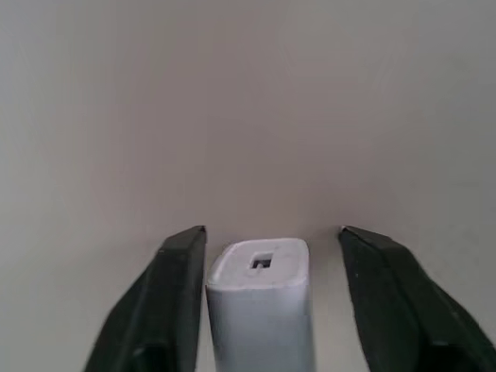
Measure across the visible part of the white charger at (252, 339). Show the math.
Physical size ≈ 2.4 cm
Endpoints: (213, 343), (312, 334)
Size in the image = √((312 − 213)² + (343 − 334)²) = 99 px
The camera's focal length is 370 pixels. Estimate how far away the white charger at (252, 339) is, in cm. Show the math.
Distance = focal length × physical size / size in the image = 370 × 2.4 / 99 = 9.0 cm
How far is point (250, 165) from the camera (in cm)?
11.4
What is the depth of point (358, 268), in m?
0.093
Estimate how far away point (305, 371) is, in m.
0.085
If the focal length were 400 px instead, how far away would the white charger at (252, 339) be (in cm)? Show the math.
Distance = focal length × physical size / size in the image = 400 × 2.4 / 99 = 9.7 cm
